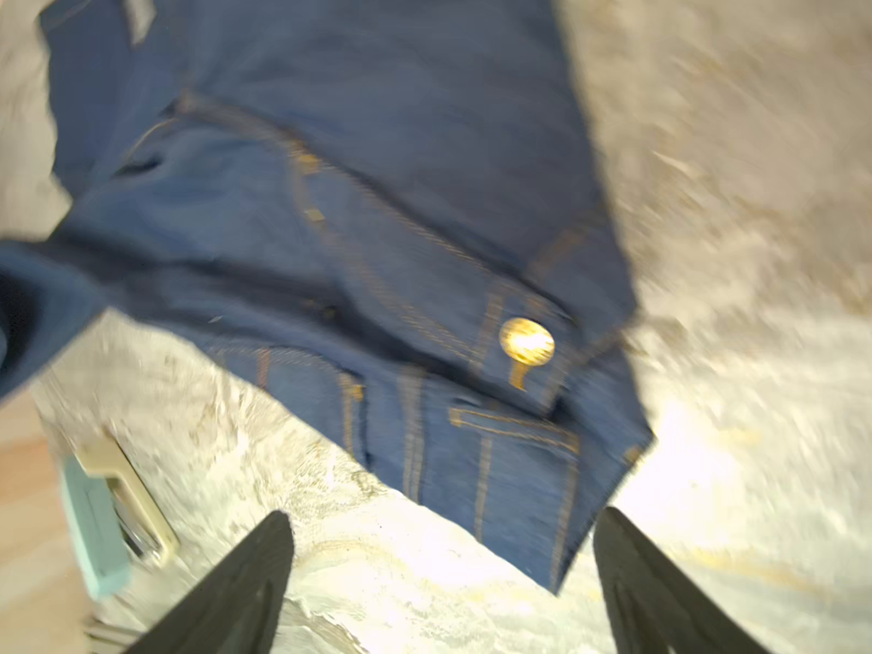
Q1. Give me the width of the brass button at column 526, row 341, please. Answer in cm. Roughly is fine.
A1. 3 cm.

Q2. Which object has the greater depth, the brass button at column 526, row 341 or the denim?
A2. The denim.

